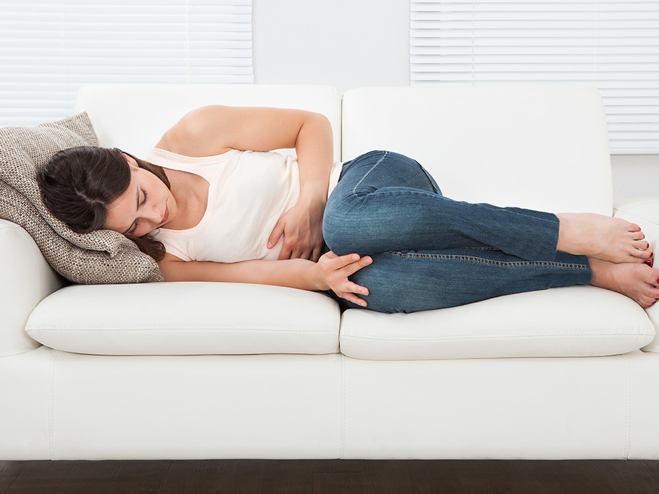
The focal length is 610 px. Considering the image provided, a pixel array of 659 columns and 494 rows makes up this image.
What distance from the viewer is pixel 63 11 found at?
8.00 ft

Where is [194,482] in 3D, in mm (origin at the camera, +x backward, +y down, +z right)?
(-1480, 573, -328)

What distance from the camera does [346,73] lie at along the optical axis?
2.48m

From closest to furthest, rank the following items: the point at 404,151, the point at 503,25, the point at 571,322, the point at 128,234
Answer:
the point at 571,322, the point at 128,234, the point at 404,151, the point at 503,25

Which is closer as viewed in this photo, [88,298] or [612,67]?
[88,298]

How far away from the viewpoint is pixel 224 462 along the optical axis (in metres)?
1.58

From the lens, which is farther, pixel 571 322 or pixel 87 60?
pixel 87 60

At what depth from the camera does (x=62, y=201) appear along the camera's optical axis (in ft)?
4.34

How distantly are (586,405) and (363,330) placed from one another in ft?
1.56

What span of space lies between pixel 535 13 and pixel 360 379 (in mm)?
1853

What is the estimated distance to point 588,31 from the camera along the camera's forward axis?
243 centimetres

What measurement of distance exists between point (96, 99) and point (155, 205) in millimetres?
694

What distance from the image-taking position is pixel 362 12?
7.97 ft

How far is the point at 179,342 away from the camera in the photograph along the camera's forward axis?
123cm

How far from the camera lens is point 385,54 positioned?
2.46 metres

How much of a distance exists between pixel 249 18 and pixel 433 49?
0.75m

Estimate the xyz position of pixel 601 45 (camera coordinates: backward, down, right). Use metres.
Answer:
(-2.44, -0.81, 1.09)

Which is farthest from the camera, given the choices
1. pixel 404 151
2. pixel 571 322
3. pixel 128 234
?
pixel 404 151

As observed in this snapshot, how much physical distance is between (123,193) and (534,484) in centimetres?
117

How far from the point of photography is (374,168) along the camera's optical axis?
1.50 metres

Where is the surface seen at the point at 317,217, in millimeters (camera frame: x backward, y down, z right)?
(-1560, -77, -30)

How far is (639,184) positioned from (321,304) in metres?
1.87

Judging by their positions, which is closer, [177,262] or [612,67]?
[177,262]
